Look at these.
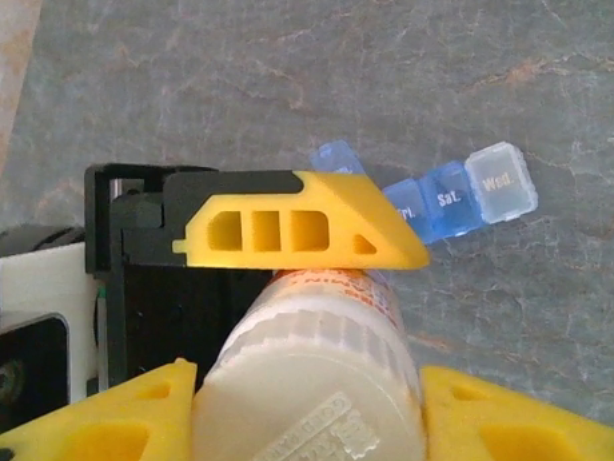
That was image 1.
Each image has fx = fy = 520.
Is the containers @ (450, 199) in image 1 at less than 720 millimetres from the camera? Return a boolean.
True

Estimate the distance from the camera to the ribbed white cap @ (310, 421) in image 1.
Approximately 82 millimetres

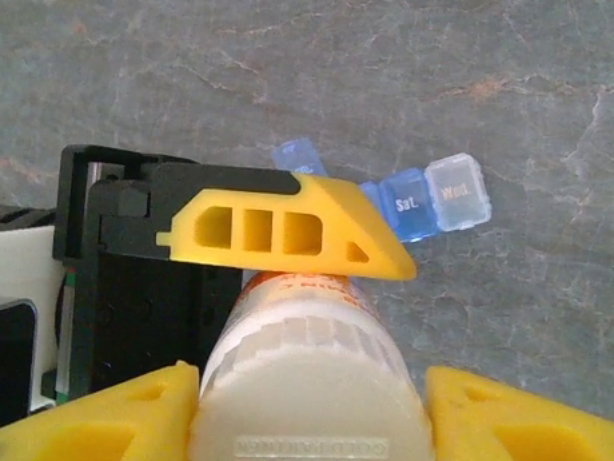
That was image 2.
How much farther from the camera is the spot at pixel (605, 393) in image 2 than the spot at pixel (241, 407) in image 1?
189 millimetres

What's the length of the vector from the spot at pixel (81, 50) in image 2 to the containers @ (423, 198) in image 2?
Approximately 363 millimetres

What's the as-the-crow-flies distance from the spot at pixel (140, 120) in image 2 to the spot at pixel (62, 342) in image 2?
Approximately 316 millimetres

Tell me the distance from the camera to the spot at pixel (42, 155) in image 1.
Approximately 589 millimetres

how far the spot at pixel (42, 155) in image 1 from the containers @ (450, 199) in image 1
Approximately 487 millimetres

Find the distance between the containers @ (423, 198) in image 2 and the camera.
Approximately 296 millimetres

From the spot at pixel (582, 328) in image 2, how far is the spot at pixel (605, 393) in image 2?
Approximately 34 millimetres

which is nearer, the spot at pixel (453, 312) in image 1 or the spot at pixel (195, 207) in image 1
The spot at pixel (195, 207) in image 1

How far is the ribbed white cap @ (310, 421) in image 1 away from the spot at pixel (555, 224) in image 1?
Approximately 246 millimetres

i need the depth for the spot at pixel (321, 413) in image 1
Approximately 82 millimetres

